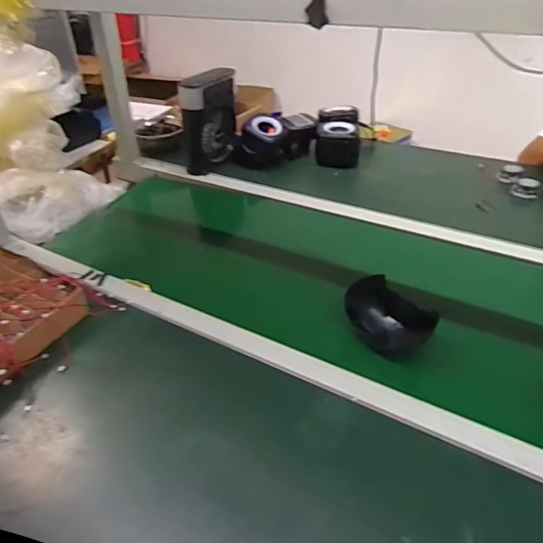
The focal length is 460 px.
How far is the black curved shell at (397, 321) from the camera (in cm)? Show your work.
Opposite edges: (347, 289), (424, 343)
True size ~ 14.2 cm
Size in pixels = sqrt((424 - 347)**2 + (343 - 289)**2) = 94 px
Distance from the camera = focal length * true size / size in pixels = 460 * 14.2 / 94 = 69.5 cm
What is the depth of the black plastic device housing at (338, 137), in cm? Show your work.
Opposite edges: (338, 106), (338, 169)
True size ~ 16.9 cm
Size in pixels = 169 - 106 = 63 px
Distance from the camera = focal length * true size / size in pixels = 460 * 16.9 / 63 = 123.4 cm
